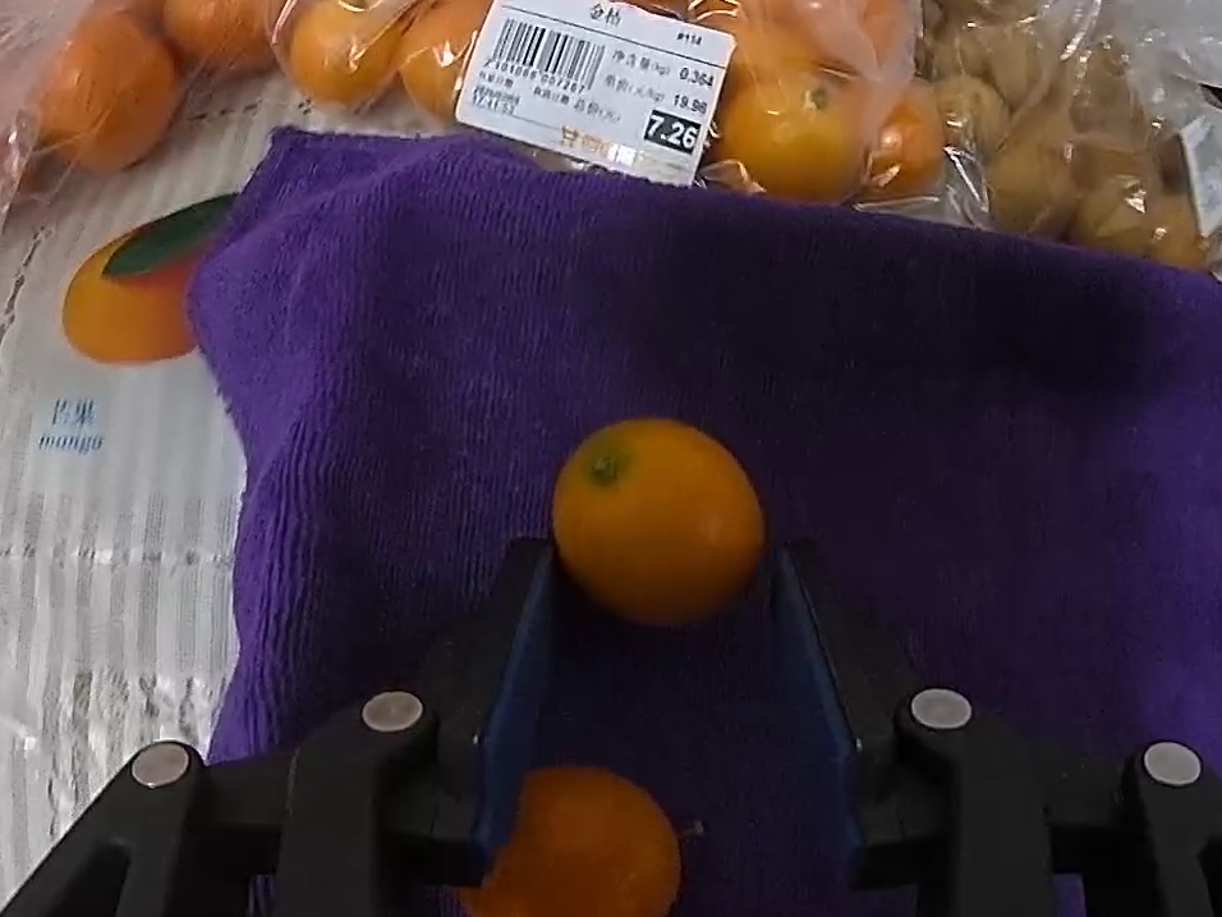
[request] Teleop here, how wide is the kumquat so I can set the jaws?
[reply] Approximately 3.0 cm
[request] Ranking the purple towel and the kumquat by distance from the camera, which comes out farther?
[reply] The purple towel
